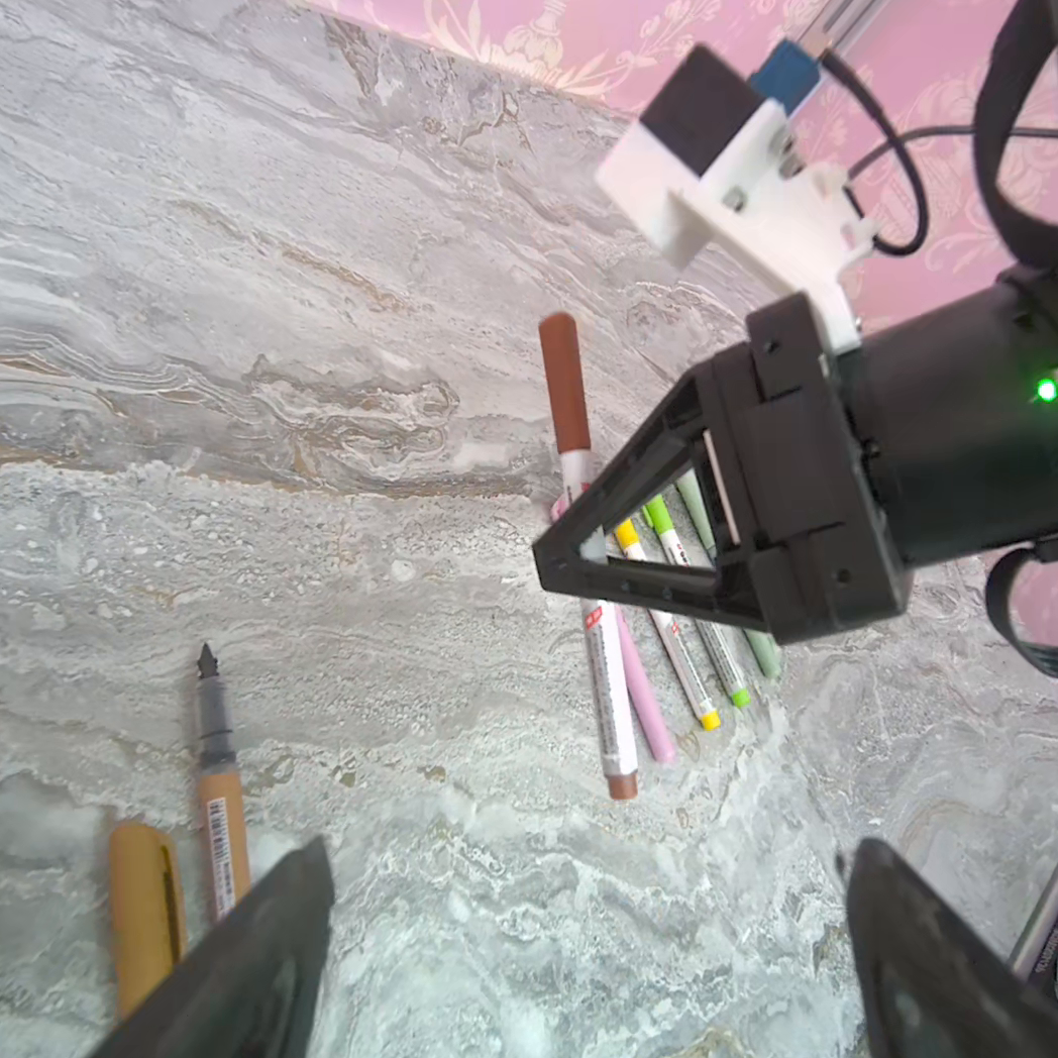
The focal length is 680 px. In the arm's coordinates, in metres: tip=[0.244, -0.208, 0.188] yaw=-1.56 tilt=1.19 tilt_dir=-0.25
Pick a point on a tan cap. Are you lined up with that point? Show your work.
Tan cap: pixel (143, 911)
Spot straight below the gripper: (271, 977)
Error right in the image ≈ -0.041 m
Error up in the image ≈ 0.013 m
Image right, in the arm's axes = (cos(yaw), sin(yaw)) = (cos(-1.56), sin(-1.56)) = (0.011, -1.000)
Image up, in the arm's axes = (-sin(yaw), cos(yaw)) = (1.000, 0.011)
Move = error right × image right + error up × image up = -0.041 × (0.011, -1.000) + 0.013 × (1.000, 0.011) = (0.013, 0.041) m
Goal = tip + move = (0.244, -0.208) + (0.013, 0.041) = (0.257, -0.167) m
Distance to move = √(0.013² + 0.041²) = 0.043 m
Lined up (within 0.02 m)? 0.043 ≥ 0.02, so no
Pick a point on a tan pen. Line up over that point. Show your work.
Tan pen: pixel (220, 819)
Spot straight below the gripper: (271, 977)
Error right in the image ≈ -0.028 m
Error up in the image ≈ 0.038 m
Image right, in the arm's axes = (cos(yaw), sin(yaw)) = (cos(-1.56), sin(-1.56)) = (0.011, -1.000)
Image up, in the arm's axes = (-sin(yaw), cos(yaw)) = (1.000, 0.011)
Move = error right × image right + error up × image up = -0.028 × (0.011, -1.000) + 0.038 × (1.000, 0.011) = (0.038, 0.028) m
Goal = tip + move = (0.244, -0.208) + (0.038, 0.028) = (0.282, -0.180) m
Distance to move = √(0.038² + 0.028²) = 0.047 m
Lined up before the move (within 0.02 m)? 0.047 ≥ 0.02, so no
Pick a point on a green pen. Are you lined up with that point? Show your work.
Green pen: pixel (721, 651)
Spot straight below the gripper: (271, 977)
Error right in the image ≈ 0.204 m
Error up in the image ≈ 0.148 m
Image right, in the arm's axes = (cos(yaw), sin(yaw)) = (cos(-1.56), sin(-1.56)) = (0.011, -1.000)
Image up, in the arm's axes = (-sin(yaw), cos(yaw)) = (1.000, 0.011)
Move = error right × image right + error up × image up = 0.204 × (0.011, -1.000) + 0.148 × (1.000, 0.011) = (0.150, -0.202) m
Goal = tip + move = (0.244, -0.208) + (0.150, -0.202) = (0.394, -0.410) m
Distance to move = √(0.150² + (-0.202)²) = 0.252 m
Lined up (within 0.02 m)? 0.252 ≥ 0.02, so no
